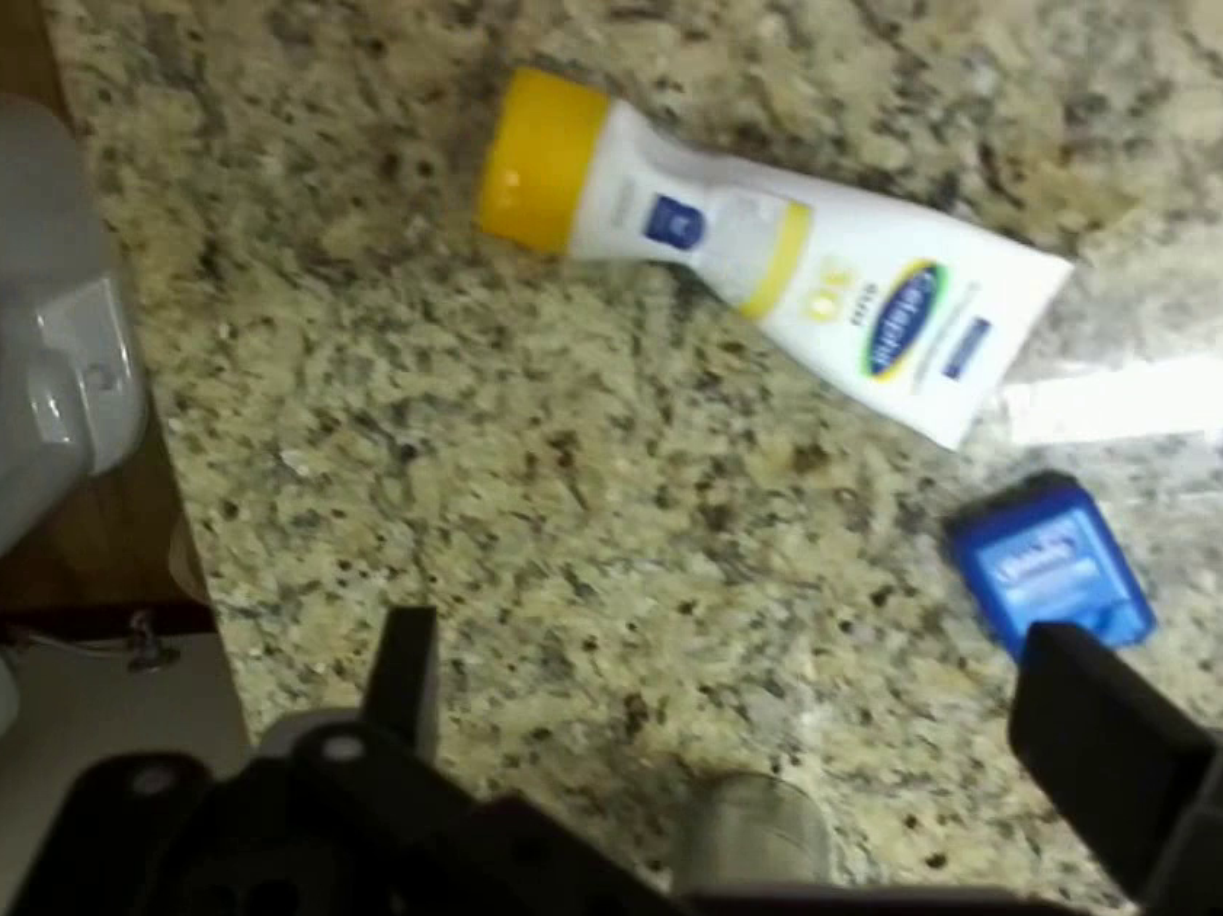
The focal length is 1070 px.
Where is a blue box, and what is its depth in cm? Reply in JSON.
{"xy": [1050, 567], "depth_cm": 31.4}
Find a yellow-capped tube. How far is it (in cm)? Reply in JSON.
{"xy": [790, 247], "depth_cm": 28.5}
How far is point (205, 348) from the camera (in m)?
0.38
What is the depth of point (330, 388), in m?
0.37
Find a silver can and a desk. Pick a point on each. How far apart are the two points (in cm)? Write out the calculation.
Silver can: pixel (754, 835), depth: about 34.8 cm
Desk: pixel (541, 538), depth: about 36.9 cm
Difference in the image plane: about 11.9 cm
Depth difference = 36.9 - 34.8 = 2.1 cm
Distance = sqrt(difference in the image plane^2 + depth difference^2) = sqrt(11.9^2 + 2.1^2) = 12.1 cm
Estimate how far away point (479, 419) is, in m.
0.36
